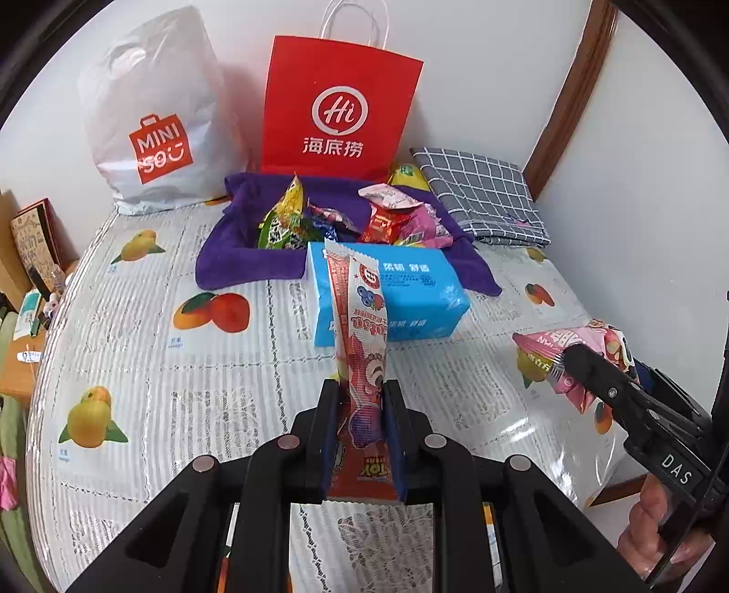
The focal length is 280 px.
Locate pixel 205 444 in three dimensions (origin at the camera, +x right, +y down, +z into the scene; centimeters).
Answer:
(-11.9, 9.8, 17.8)

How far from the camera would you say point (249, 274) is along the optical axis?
283mm

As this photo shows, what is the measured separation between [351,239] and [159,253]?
25.6cm

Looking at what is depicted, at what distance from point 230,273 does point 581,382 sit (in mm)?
312

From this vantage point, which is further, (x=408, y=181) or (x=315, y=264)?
(x=408, y=181)

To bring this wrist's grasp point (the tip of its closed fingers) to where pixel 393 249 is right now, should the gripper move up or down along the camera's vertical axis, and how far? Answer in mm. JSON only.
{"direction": "up", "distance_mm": 106}

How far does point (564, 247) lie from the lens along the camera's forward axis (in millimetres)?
584

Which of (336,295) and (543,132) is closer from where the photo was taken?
(336,295)

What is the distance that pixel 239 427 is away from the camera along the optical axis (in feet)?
0.640

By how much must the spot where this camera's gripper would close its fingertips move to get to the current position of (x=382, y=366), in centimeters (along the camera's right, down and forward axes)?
(1.0, -1.4, -1.5)

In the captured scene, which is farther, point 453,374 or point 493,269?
point 493,269

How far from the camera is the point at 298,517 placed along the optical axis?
0.533 ft

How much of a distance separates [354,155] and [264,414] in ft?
1.315

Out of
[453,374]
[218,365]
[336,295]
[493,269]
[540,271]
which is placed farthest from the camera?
[540,271]

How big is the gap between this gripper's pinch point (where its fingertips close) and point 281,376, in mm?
125

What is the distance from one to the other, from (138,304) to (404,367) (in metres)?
0.294

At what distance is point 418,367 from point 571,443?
22.8 centimetres

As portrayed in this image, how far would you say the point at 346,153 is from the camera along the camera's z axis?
0.399 metres

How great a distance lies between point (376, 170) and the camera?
438 millimetres

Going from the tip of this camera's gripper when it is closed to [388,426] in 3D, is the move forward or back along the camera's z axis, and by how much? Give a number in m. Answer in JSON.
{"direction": "back", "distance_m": 0.034}

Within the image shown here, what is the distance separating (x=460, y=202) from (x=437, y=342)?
30.6cm

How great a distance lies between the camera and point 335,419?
9.5cm

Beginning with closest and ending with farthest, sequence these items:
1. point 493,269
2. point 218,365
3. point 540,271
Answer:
1. point 218,365
2. point 493,269
3. point 540,271

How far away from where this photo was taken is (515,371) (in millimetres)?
295

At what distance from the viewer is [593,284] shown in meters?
0.515

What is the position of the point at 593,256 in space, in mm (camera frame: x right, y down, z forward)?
(586, -151, 503)

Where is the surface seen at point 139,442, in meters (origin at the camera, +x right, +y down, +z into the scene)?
(-0.178, 0.102, 0.159)
